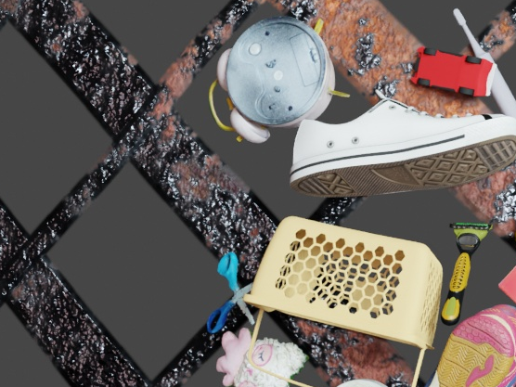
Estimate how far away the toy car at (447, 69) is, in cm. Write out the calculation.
Edges: (415, 64), (492, 81)
Real size ~ 8.3 cm
Size in pixels = sqrt((492 - 415)**2 + (81 - 64)**2) = 79 px
Focal length ~ 850 px
Distance from the camera = focal length * real size / size in pixels = 850 * 8.3 / 79 = 89.3 cm
